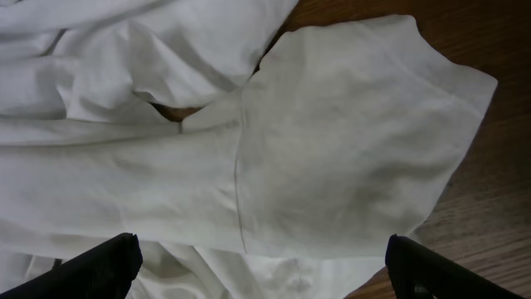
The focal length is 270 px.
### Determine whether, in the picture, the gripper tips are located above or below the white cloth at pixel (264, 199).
below

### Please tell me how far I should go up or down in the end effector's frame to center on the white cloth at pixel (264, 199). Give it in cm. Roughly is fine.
4 down

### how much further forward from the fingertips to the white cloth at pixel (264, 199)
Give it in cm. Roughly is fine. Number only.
8

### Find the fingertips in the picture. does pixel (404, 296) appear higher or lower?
lower

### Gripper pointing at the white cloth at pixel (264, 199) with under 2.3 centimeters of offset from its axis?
no

